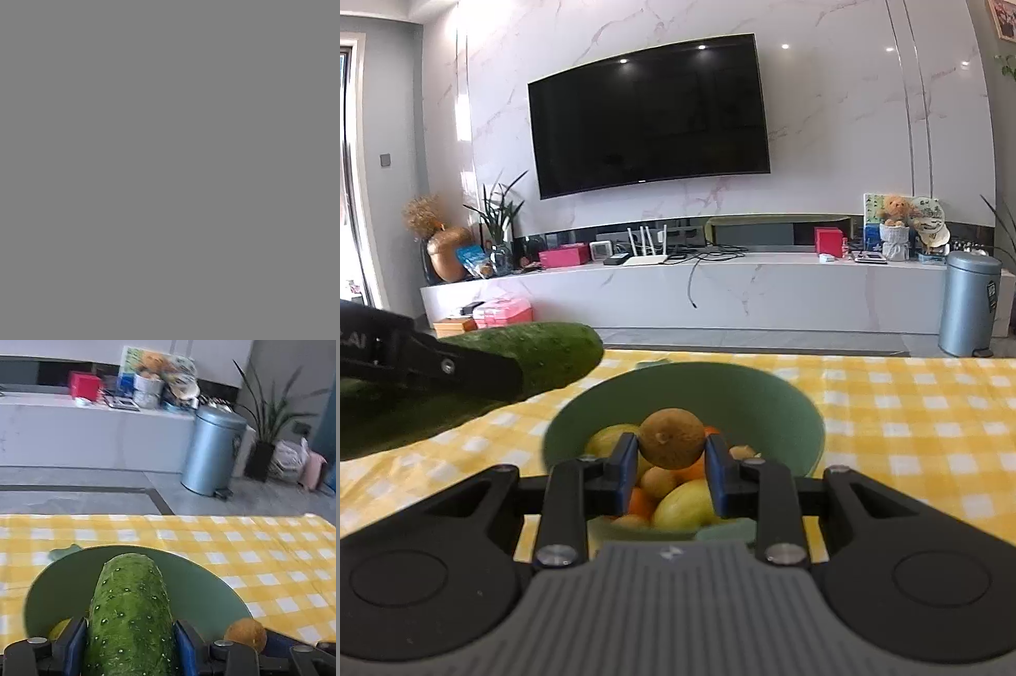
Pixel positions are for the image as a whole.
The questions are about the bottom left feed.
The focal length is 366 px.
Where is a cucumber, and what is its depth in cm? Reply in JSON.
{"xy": [130, 643], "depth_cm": 11.8}
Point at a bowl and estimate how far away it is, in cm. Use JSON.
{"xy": [196, 585], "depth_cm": 36.0}
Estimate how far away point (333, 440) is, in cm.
239.0
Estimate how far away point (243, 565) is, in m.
0.524
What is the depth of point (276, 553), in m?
0.572
